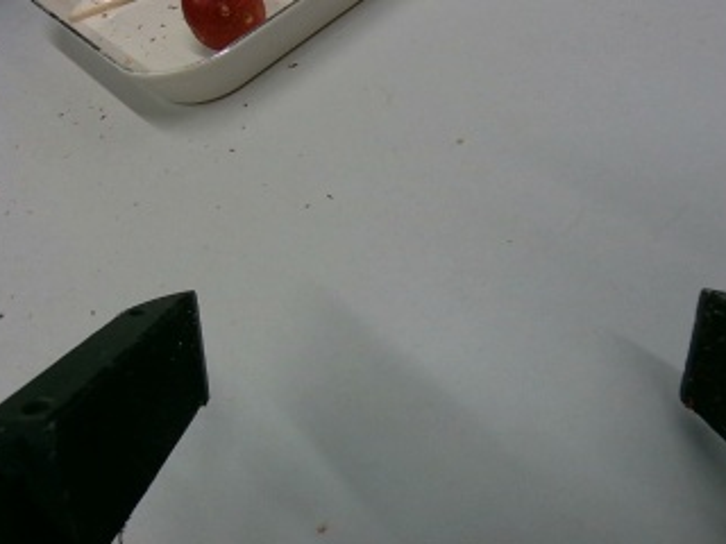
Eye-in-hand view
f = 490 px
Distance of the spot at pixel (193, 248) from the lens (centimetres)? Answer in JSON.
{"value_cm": 15.1}

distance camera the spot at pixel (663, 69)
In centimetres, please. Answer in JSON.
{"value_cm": 14.7}

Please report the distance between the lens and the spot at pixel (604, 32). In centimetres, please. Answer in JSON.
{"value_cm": 16.2}

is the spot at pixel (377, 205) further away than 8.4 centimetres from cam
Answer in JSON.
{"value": true}

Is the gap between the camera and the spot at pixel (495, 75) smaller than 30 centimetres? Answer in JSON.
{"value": true}

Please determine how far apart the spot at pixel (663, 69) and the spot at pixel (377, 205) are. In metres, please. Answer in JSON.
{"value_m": 0.100}

